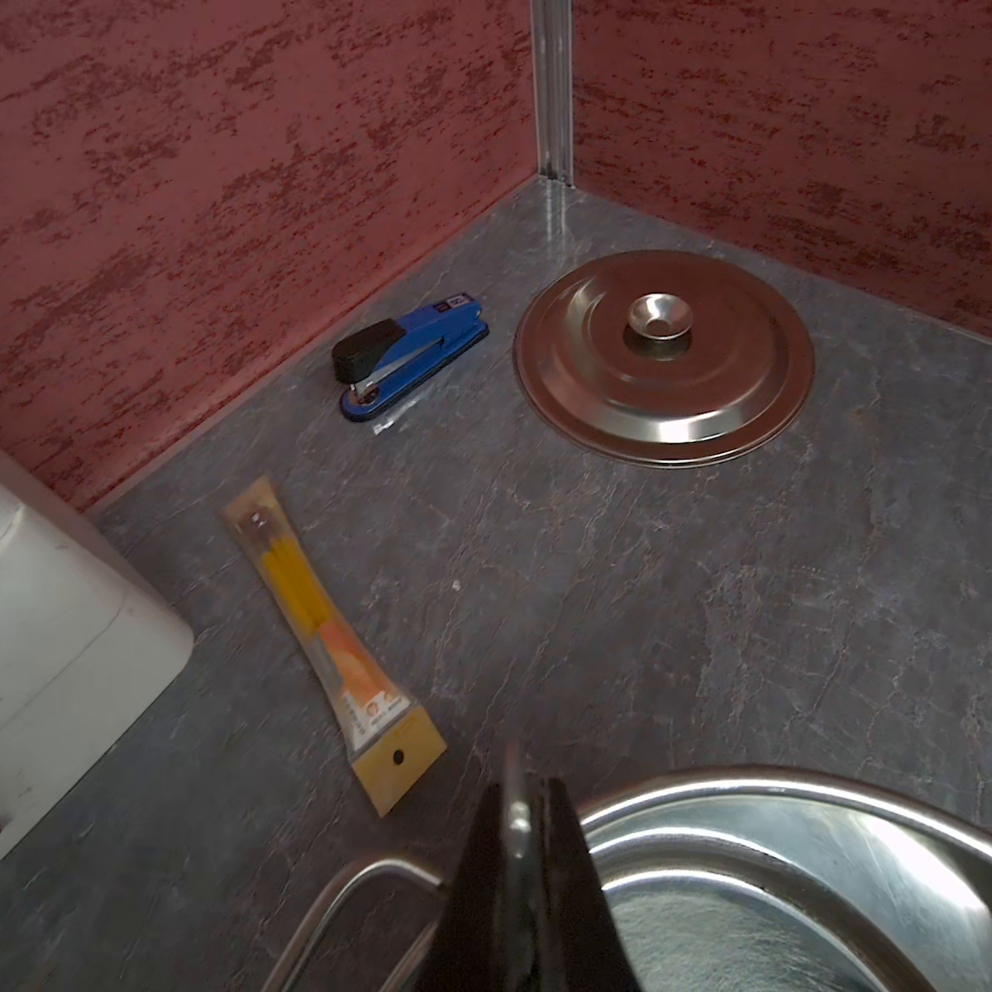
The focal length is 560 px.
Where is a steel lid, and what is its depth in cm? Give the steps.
Location: (660, 345)
Opposite edges: (517, 330), (810, 385)
Span in pixels = √((810 − 517)² + (385 − 330)²) = 298 px
True span ≈ 26.2 cm
Distance = focal length × true span ÷ span in pixels = 560 × 26.2 ÷ 298 = 49.2 cm
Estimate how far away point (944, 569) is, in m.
0.377
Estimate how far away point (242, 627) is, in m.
0.390
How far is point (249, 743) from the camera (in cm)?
34.7
